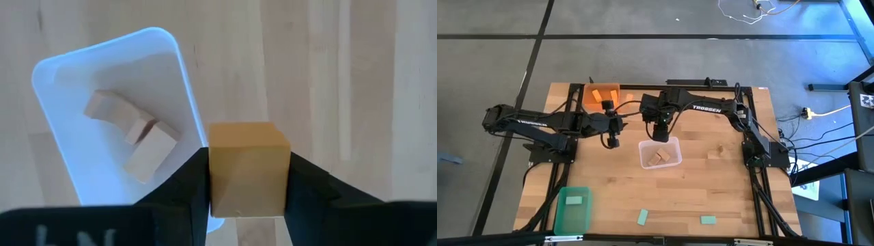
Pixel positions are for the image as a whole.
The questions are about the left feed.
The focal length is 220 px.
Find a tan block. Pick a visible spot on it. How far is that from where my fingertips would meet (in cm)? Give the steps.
Where the fingertips would meet: at (241, 159), depth: about 10.9 cm
Tan block: at (246, 176), depth: about 7.8 cm
Forward = object depth - fingertip depth = 7.8 - 10.9 = -3.1 cm
Right of the fingertips: about -0.1 cm
Down from the fingertips: about 0.1 cm
Distance = sqrt(forward^2 + right^2 + down^2) = sqrt((-3.1)^2 + (-0.1)^2 + 0.1^2) = 3.1 cm
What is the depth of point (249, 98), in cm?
25.0
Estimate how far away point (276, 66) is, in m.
0.245
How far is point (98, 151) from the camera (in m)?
0.241
